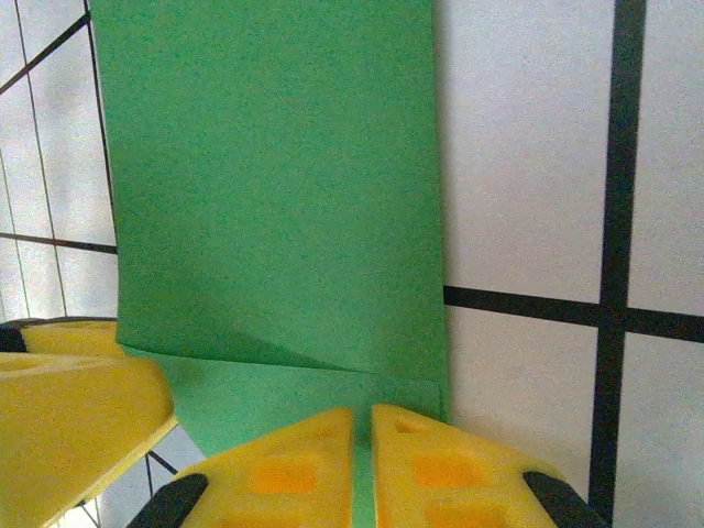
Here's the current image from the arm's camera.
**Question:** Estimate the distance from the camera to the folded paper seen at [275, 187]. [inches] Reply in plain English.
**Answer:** The camera depth at the folded paper seen at [275, 187] is 4.2 inches.

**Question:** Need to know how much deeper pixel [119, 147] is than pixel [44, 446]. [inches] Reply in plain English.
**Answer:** Along the depth axis, pixel [119, 147] lies beyond pixel [44, 446] by 2.3 inches.

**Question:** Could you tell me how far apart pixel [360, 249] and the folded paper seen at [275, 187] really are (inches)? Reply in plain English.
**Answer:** Measured in 3D, the distance from pixel [360, 249] to the folded paper seen at [275, 187] is 1.1 inches.

